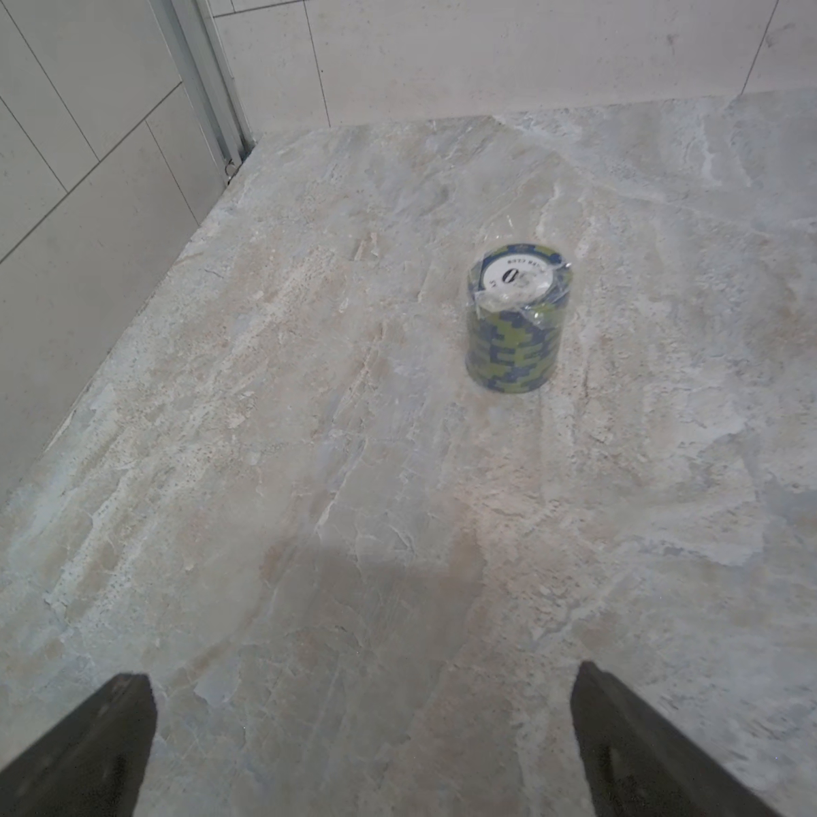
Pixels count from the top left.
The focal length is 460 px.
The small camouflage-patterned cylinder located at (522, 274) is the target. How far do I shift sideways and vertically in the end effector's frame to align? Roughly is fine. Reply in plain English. The in-plane displacement from the gripper axis to the small camouflage-patterned cylinder located at (522, 274) amounts to 6 cm to the right and 6 cm up.
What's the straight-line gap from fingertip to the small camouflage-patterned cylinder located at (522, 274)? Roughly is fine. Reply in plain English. The separation between the fingertips and the small camouflage-patterned cylinder located at (522, 274) measures 14 cm.
